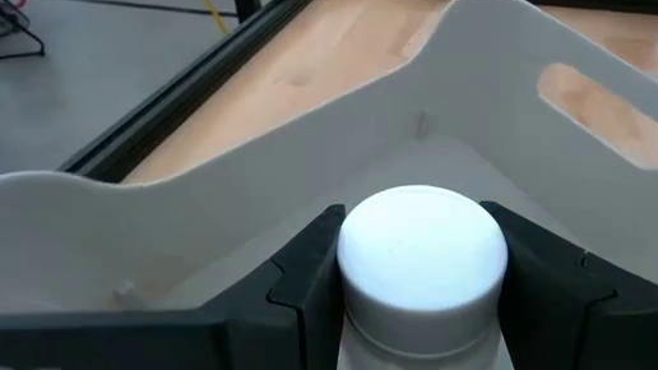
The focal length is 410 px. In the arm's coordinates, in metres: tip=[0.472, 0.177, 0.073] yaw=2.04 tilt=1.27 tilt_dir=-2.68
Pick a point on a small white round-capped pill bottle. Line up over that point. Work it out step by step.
Small white round-capped pill bottle: pixel (424, 254)
Going straight down, the gripper lands at: (398, 360)
Error right in the picture: about 0.000 m
Error up in the picture: about -0.024 m (as if seen from straight overhead; perspective puts the point's pixel above the landing spot)
Picture right, in the arm's axes = (cos(yaw), sin(yaw)) = (cos(2.04), sin(2.04)) = (-0.452, 0.892)
Picture up, in the arm's axes = (-sin(yaw), cos(yaw)) = (-0.892, -0.452)
Move = error right * picture right + error up * picture up = 0.000 * (-0.452, 0.892) + (-0.024) * (-0.892, -0.452) = (0.021, 0.011) m
New position = tip + move = (0.472, 0.177) + (0.021, 0.011) = (0.493, 0.188) m
Length of the move = sqrt(0.021^2 + 0.011^2) = 0.024 m
Lined up before moving (within 0.02 m)? 0.024 >= 0.02, so no
